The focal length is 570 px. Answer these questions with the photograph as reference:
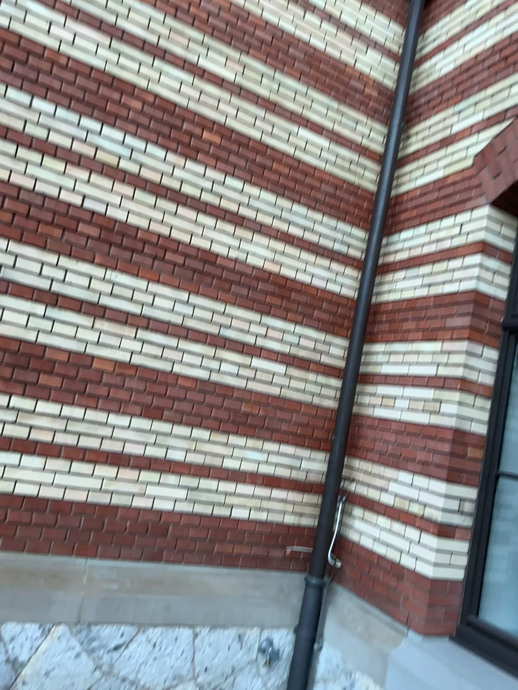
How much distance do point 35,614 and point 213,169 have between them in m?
2.66

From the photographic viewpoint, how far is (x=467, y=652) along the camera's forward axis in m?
2.86

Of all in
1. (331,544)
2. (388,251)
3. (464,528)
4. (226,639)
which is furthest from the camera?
(388,251)

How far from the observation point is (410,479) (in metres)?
3.23

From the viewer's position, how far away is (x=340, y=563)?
11.6ft

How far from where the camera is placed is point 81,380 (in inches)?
122

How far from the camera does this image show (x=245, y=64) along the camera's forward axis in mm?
3662

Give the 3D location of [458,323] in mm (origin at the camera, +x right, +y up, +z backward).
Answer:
(1147, 81, -3258)

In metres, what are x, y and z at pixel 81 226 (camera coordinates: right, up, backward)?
(-0.98, 0.61, -3.15)

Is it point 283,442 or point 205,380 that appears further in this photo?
point 283,442

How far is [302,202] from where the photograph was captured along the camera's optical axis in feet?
12.5

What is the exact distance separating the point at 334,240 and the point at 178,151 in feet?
3.96

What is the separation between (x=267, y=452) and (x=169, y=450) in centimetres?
65

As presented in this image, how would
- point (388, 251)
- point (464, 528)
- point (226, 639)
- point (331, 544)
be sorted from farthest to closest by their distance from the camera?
point (388, 251) > point (331, 544) > point (226, 639) > point (464, 528)

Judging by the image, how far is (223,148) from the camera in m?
3.57

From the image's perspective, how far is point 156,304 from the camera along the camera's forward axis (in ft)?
10.9

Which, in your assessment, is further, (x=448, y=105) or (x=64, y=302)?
(x=448, y=105)

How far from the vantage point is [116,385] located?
10.5 ft

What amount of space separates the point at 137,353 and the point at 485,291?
1978 millimetres

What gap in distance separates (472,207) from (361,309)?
37.5 inches

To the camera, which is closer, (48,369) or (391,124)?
(48,369)

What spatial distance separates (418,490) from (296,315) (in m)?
1.32

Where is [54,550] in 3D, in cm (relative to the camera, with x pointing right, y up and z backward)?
(-107, -112, -300)
